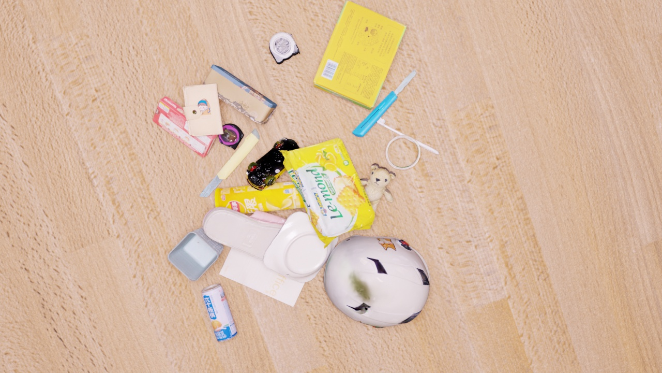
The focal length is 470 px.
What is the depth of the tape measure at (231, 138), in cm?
115.4
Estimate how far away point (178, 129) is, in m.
1.125
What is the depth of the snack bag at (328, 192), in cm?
111.5
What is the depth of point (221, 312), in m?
1.155
